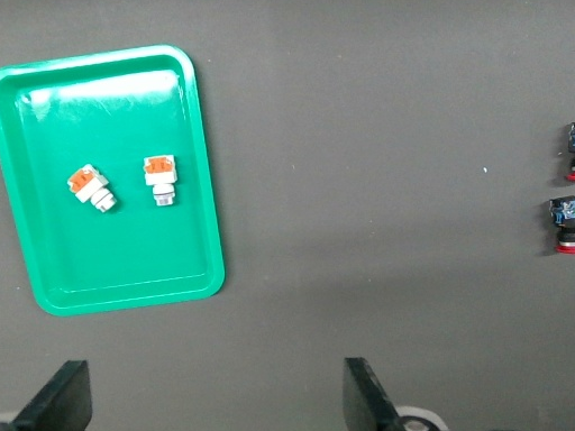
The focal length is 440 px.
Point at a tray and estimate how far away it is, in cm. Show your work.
Pixel: (109, 111)
Opposite edges: (85, 56), (123, 308)
Size in pixels = √((123 − 85)² + (308 − 56)²) = 255 px
Real size ≈ 33.1 cm
Distance = focal length × real size / size in pixels = 440 × 33.1 / 255 = 57.1 cm
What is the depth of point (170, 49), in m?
0.529
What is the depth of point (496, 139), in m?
0.583
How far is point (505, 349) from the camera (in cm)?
64.9
